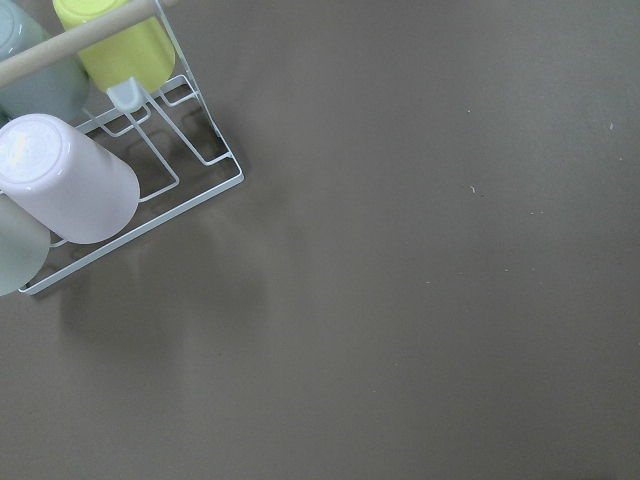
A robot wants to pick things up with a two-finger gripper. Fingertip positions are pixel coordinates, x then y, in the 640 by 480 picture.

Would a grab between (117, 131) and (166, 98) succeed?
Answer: Yes

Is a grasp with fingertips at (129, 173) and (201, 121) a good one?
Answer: No

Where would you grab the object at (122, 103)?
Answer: [[102, 136], [176, 89]]

